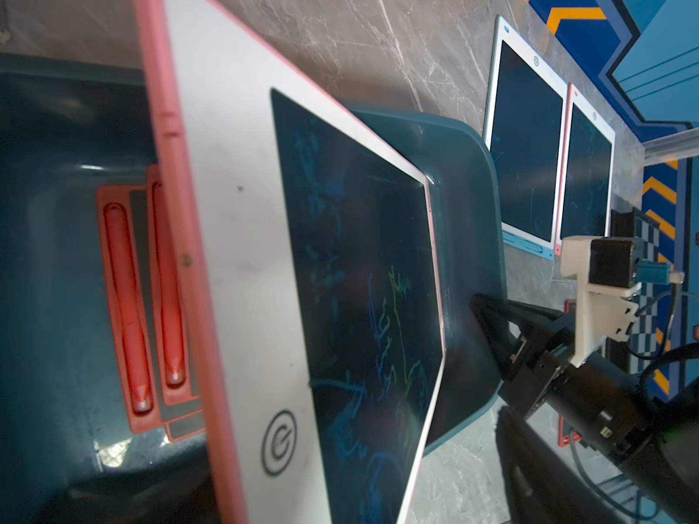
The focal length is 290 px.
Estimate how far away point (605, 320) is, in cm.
22.1
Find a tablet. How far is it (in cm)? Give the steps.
Location: (528, 91)
Endpoints: (514, 246), (531, 47)
Span in pixels = sqrt((531 - 514)^2 + (246 - 47)^2) = 200 px
True span: about 28.3 cm
Depth = focal length * true span / span in pixels = 290 * 28.3 / 200 = 41.0 cm
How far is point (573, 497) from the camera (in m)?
0.06
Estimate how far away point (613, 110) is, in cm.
61.8
